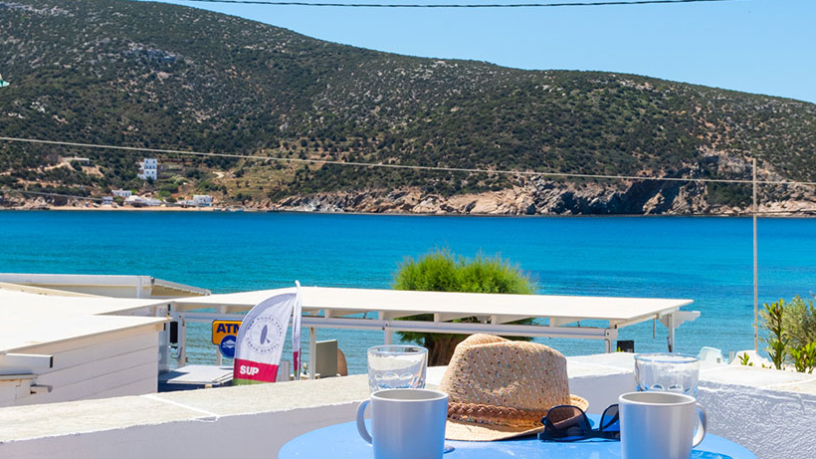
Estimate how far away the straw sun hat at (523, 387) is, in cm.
161.6
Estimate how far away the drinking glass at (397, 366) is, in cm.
151.2
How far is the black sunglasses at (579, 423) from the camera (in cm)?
157.9
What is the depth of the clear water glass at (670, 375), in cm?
154.7
